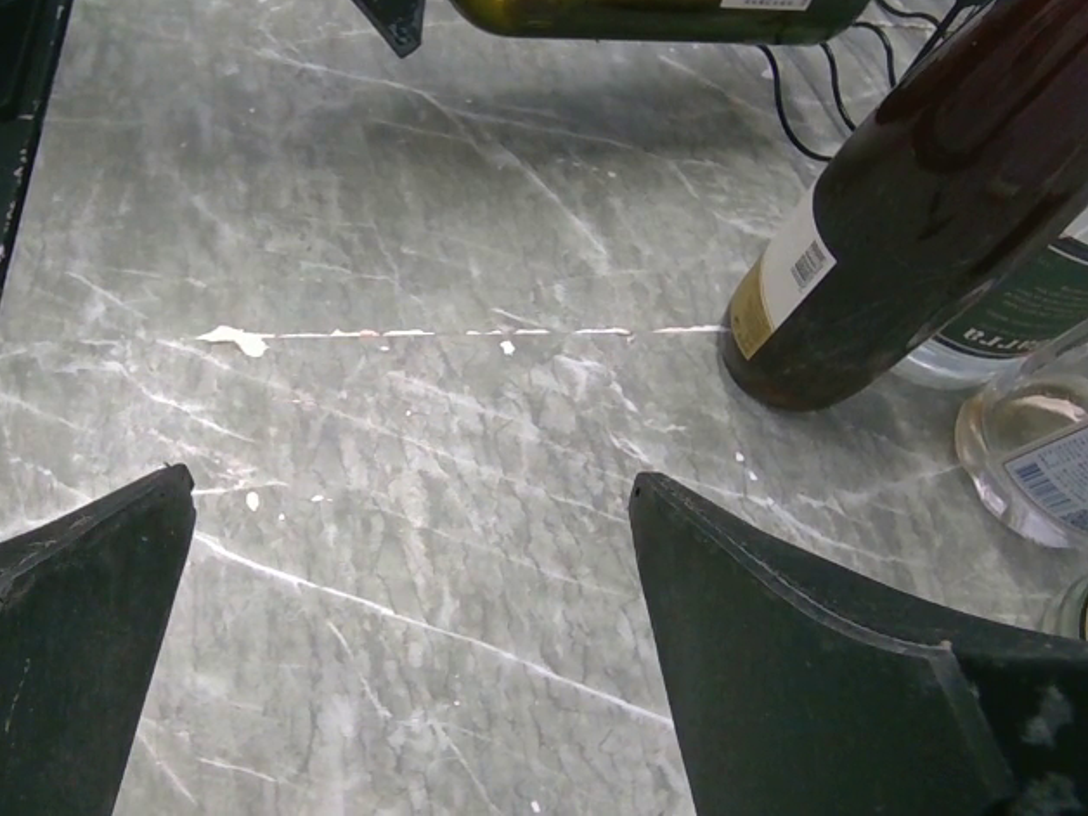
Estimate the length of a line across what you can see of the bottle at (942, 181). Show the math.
Actual size ≈ 6.9 cm
Edges: (874, 112), (1022, 261)
Size in the image = √((1022 − 874)² + (261 − 112)²) = 210 px
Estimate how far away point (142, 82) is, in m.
0.441
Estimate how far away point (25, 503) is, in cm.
33.4
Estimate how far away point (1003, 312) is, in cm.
31.6
